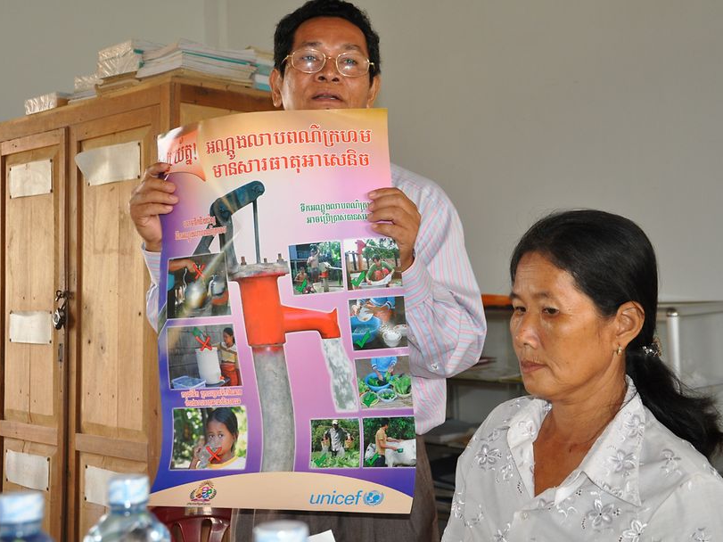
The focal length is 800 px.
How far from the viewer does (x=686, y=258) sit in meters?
3.39

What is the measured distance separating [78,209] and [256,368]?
7.44 ft

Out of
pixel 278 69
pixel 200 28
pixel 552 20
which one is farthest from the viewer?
pixel 200 28

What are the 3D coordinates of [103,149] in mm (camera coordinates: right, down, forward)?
(-1060, -501, 3264)

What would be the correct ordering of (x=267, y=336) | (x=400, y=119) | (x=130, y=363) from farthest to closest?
1. (x=400, y=119)
2. (x=130, y=363)
3. (x=267, y=336)

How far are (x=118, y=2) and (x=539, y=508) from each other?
484 centimetres

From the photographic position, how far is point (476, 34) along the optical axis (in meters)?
4.15

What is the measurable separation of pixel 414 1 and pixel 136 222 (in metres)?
3.25

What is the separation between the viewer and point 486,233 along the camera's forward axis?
4100mm

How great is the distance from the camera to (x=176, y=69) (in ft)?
9.86

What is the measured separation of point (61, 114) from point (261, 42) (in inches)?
78.2

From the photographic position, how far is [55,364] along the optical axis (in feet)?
11.5

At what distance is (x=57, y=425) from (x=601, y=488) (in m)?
2.76

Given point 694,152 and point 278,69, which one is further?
point 694,152

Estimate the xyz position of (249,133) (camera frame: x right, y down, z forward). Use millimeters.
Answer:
(-215, -264, 1528)

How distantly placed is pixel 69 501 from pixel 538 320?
2.63 metres

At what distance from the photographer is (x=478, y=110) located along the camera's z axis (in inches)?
163

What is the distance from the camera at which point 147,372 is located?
3052 millimetres

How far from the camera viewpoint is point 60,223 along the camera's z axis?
350 centimetres

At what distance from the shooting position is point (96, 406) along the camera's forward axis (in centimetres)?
331

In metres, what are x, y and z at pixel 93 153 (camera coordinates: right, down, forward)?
(-1.12, -0.49, 3.31)

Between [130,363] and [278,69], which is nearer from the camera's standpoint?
[278,69]

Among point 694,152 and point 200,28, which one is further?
point 200,28
